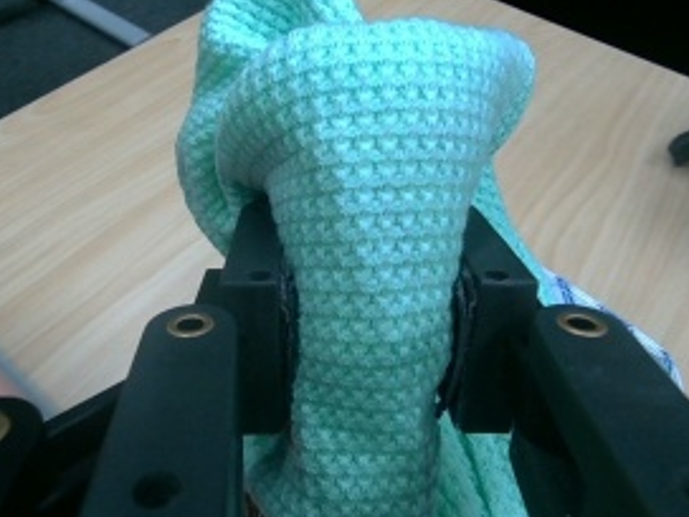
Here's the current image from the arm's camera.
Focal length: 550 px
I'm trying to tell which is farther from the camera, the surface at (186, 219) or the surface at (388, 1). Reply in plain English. That would be the surface at (388, 1).
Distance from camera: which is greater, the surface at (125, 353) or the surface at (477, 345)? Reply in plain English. Probably the surface at (125, 353).
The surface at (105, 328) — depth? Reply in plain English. Depth: 29.3 cm.
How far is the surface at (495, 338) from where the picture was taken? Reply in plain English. Depth: 8.6 cm.
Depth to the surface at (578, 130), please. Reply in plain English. I'd estimate 43.3 cm.
